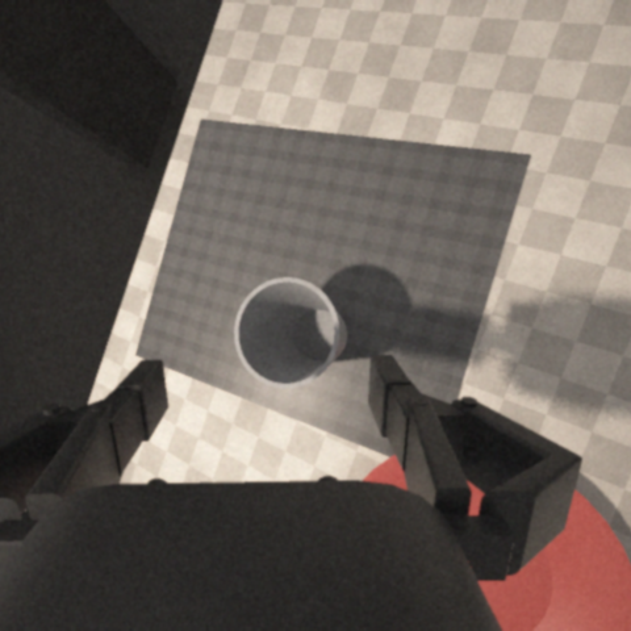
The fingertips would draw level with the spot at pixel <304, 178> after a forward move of 21 centimeters.
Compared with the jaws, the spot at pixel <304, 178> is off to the right.
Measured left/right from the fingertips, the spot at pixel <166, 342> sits 11 centimeters to the left.
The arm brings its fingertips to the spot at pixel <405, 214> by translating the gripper 11 centimeters to the right, 6 centimeters up and 17 centimeters forward.
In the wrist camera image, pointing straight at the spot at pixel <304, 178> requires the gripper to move up.
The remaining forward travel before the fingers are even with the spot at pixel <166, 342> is 20 centimeters.
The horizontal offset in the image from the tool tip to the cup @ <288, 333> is 1 centimeter to the right.
